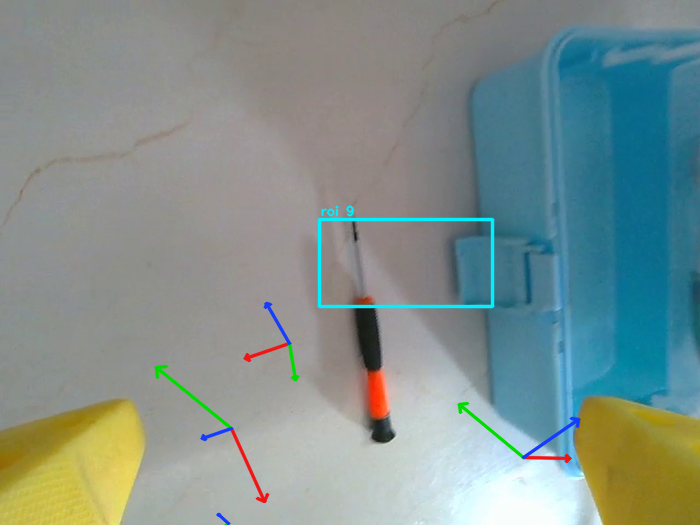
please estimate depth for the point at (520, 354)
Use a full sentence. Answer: In camera coordinates, the point at (520, 354) has a depth of 28.0 cm.
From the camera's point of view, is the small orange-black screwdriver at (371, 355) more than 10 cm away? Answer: yes
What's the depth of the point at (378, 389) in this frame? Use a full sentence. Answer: The point at (378, 389) has a depth from the camera of 26.9 cm.
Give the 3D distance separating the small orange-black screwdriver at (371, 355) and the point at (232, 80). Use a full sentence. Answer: The actual distance between the small orange-black screwdriver at (371, 355) and the point at (232, 80) is close to 17.5 cm.
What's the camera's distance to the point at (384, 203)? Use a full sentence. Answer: The point at (384, 203) is at a depth of 26.8 cm.
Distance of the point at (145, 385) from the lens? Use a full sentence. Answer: The point at (145, 385) sits 22.2 cm from the camera.
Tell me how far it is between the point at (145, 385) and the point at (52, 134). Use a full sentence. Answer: The estimated distance from the point at (52, 134) to the point at (145, 385) is 12.9 cm.
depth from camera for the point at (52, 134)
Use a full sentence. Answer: Looking through the camera, the point at (52, 134) is about 19.4 cm away.
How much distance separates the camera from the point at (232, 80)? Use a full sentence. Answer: The point at (232, 80) appears at a camera distance of 22.3 cm.
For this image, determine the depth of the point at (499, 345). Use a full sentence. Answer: From the viewpoint of this photo, the point at (499, 345) is 30.2 cm away.
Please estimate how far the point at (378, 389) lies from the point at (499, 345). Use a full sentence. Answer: The point at (378, 389) and the point at (499, 345) sit about 9.6 cm from each other.
